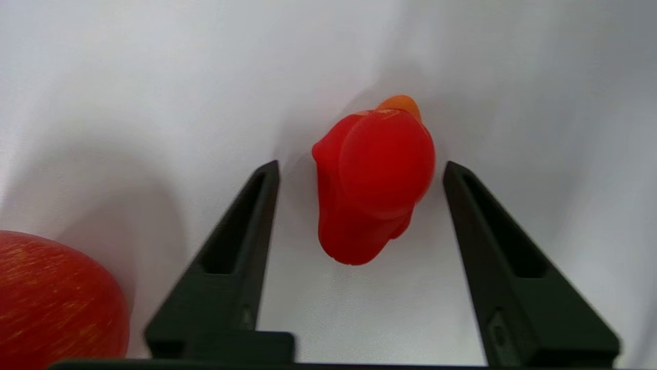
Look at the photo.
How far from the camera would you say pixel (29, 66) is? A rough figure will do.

14 centimeters

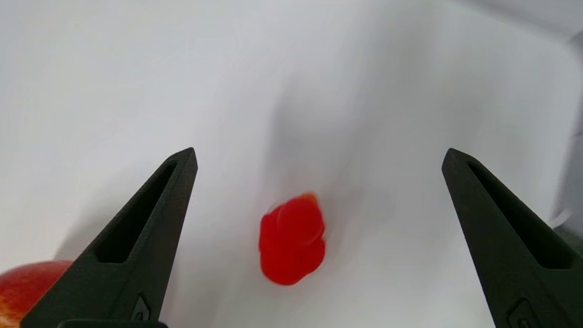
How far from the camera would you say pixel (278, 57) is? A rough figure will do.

26 centimeters

